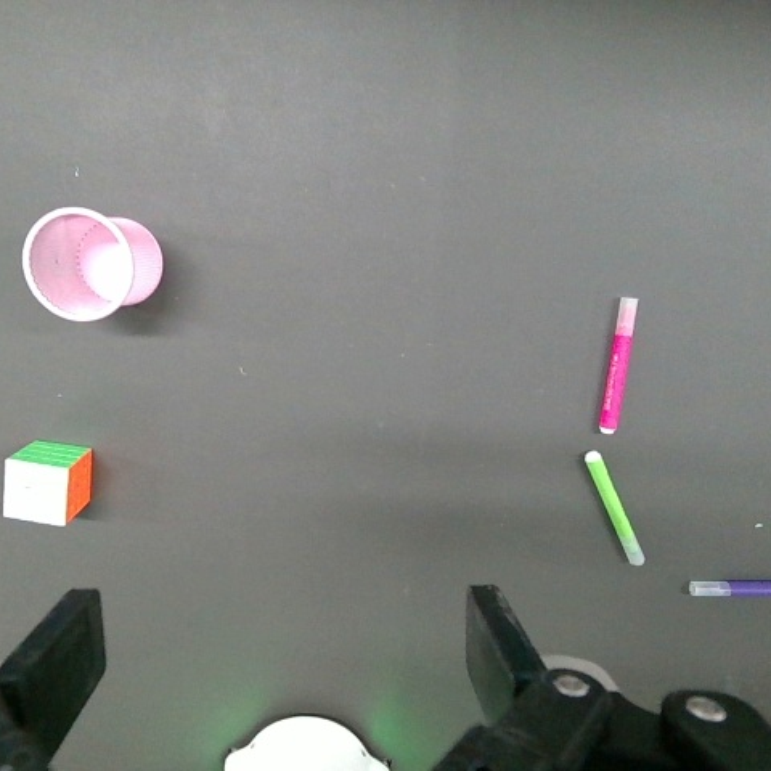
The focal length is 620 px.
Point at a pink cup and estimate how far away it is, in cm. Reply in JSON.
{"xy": [90, 264], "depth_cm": 58.4}
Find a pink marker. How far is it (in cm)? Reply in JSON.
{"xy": [627, 312], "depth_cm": 58.4}
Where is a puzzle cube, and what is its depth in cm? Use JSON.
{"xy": [48, 477], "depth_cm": 58.3}
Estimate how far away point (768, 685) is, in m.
0.667
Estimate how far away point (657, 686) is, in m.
0.673
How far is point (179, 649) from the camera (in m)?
0.685
